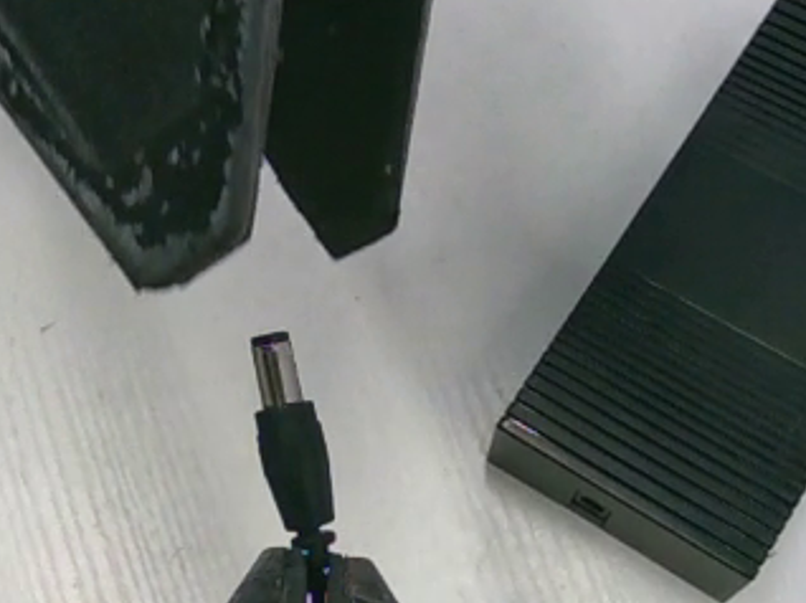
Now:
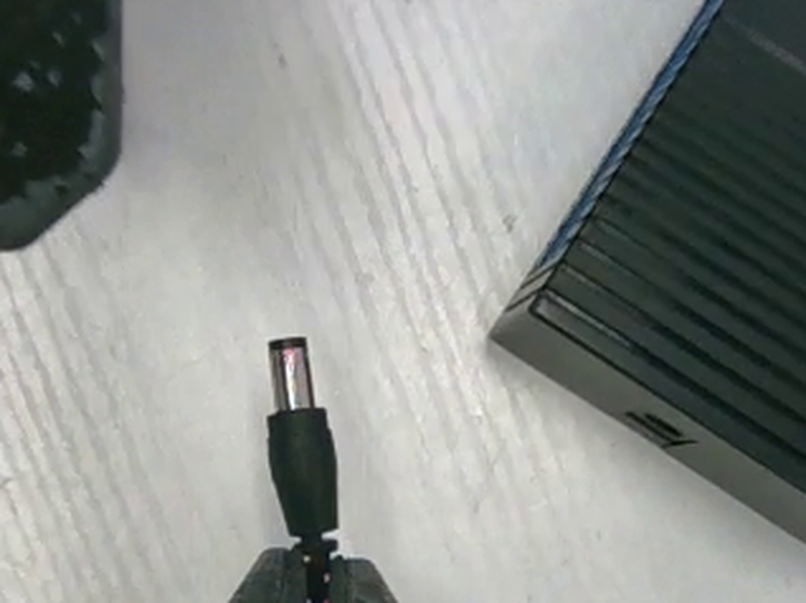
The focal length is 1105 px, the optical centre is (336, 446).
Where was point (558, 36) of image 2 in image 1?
[528, 279]
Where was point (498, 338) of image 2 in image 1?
[491, 459]
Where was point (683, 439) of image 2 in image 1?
[606, 513]
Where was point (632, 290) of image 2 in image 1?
[560, 413]
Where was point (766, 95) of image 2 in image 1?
[639, 302]
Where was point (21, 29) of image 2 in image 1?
moved
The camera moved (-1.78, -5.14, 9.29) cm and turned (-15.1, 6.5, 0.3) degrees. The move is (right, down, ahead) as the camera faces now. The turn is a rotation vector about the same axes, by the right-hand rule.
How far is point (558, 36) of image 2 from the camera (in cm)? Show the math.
In image 1: (528, 279)
Lens distortion: small
Without the rotation = (528, 279) rotated by (15.1, -6.5, -0.3) degrees = (408, -35)
Parallax in x = 408 - 558 = -150 px
Pixels from centre = 408 - 336 = 72 px
Depth = (focal length * move right - pixels from centre * move ahead) / parallax = (1105 * (-1.78) - 72 * 9.29) / (-150) = (-1966.9 - 668.88) / (-150) = -2635.78 / (-150) = 17.6 cm
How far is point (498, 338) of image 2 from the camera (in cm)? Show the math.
In image 1: (491, 459)
Lens distortion: small
Without the rotation = (491, 459) rotated by (15.1, -6.5, -0.3) degrees = (366, 162)
Parallax in y = 162 - 338 = -176 px
Pixels from centre = 162 - 446 = -284 px
Depth = (focal length * move down - pixels from centre * move ahead) / parallax = (1105 * (-5.14) - (-284) * 9.29) / (-176) = (-5679.7 - (-2638.36)) / (-176) = -3041.34 / (-176) = 17.3 cm
